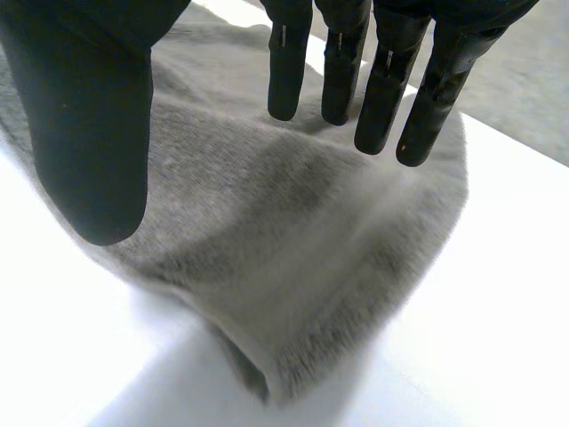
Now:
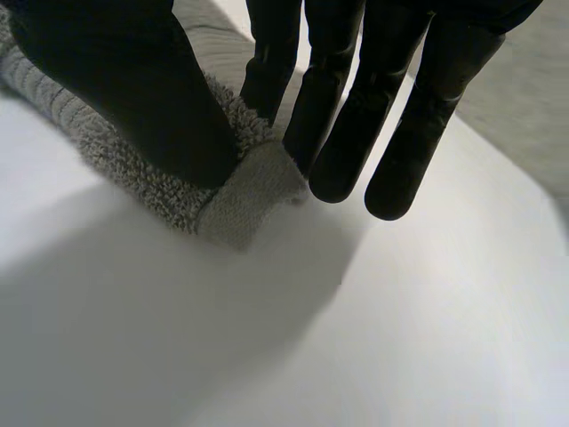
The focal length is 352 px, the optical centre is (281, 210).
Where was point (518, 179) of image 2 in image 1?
out of view
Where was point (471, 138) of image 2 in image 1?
out of view
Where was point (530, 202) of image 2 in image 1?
out of view
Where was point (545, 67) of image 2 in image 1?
out of view
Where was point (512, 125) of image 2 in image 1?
out of view
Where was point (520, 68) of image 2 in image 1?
out of view
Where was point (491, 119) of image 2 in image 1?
out of view
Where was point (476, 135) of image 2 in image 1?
out of view
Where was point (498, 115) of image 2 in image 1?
out of view
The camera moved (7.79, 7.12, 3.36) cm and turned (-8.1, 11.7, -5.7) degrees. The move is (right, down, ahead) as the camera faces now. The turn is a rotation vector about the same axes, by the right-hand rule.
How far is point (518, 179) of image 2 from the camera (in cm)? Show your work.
In image 1: out of view, so can't triangulate
Estimated depth ≈ 52.1 cm
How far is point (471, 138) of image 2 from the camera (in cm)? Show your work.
In image 1: out of view, so can't triangulate
Estimated depth ≈ 51.9 cm
